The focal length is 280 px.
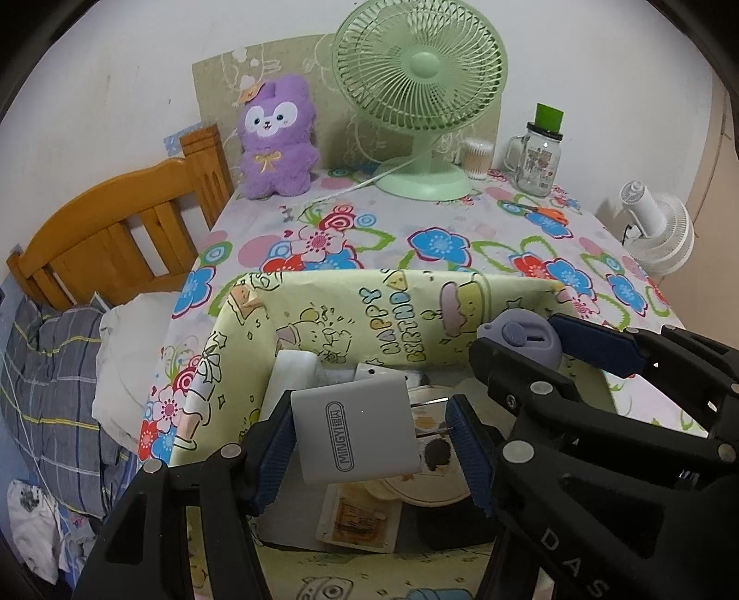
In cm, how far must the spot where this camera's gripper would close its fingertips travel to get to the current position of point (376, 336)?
5.0

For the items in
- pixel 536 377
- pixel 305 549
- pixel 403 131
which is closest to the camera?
pixel 536 377

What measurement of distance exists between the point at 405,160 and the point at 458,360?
386mm

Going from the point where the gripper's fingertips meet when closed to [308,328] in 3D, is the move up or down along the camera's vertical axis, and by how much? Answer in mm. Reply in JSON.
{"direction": "up", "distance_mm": 31}

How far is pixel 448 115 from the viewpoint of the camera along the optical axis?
27.7 centimetres

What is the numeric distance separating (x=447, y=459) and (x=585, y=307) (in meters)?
0.257

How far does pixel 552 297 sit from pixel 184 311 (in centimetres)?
33.6

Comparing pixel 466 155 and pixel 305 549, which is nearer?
pixel 305 549

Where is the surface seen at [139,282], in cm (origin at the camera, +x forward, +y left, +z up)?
(56.3, 61.8, 10.8)

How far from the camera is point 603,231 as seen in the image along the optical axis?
1.255 feet

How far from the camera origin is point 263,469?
6.8cm

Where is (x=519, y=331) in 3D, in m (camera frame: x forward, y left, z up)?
(0.116, -0.066, -0.004)

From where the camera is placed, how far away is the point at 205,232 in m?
0.534

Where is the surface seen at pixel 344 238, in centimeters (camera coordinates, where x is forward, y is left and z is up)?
(33.1, 3.3, 10.1)

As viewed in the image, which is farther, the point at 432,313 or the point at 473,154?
the point at 473,154

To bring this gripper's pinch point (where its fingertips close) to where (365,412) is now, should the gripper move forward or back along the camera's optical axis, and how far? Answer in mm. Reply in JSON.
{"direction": "back", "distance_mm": 32}

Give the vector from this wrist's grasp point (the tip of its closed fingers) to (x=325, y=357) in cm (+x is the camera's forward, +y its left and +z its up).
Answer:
(6.1, 3.1, 1.1)

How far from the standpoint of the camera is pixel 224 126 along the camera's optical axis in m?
0.383

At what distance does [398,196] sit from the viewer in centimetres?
41.1

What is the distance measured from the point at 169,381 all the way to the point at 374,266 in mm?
239

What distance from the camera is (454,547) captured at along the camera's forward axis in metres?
0.123

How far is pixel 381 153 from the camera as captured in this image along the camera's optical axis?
1.611 ft

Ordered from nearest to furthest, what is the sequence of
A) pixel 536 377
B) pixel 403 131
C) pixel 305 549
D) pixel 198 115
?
pixel 536 377 → pixel 305 549 → pixel 403 131 → pixel 198 115

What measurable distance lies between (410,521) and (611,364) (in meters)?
0.136

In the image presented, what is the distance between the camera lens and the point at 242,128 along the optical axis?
352 millimetres

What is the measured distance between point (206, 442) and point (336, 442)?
60 mm

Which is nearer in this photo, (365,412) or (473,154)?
(365,412)
